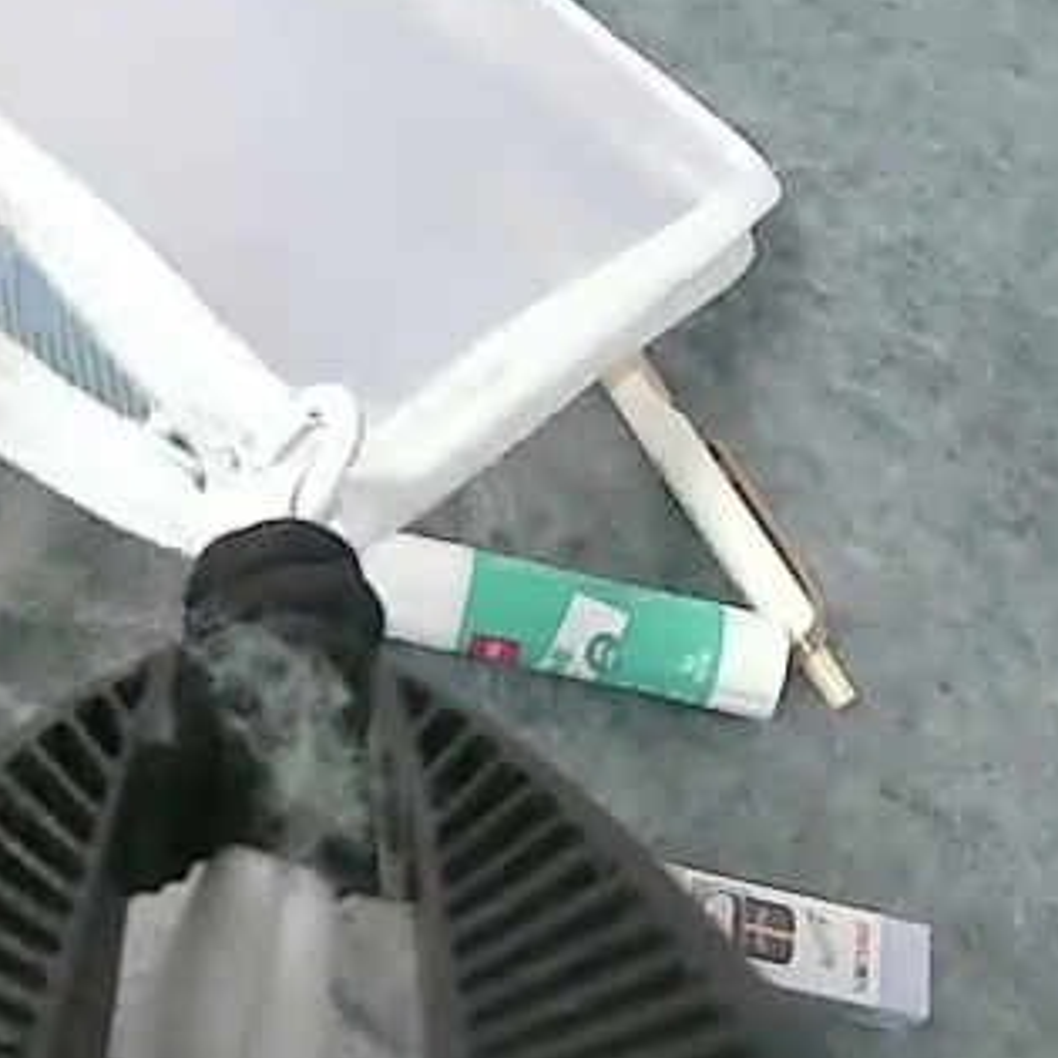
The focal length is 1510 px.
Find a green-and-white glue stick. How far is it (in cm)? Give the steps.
Position in the image: (458, 599)
Edges: (562, 674), (584, 575)
Size in pixels = √((584 - 562)² + (674 - 575)²) = 101 px
Real size ≈ 1.8 cm
Depth = focal length · real size / size in pixels = 1510 · 1.8 / 101 = 26.9 cm
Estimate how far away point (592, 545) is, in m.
0.302
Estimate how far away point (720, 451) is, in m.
0.313
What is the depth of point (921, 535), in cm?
30.9
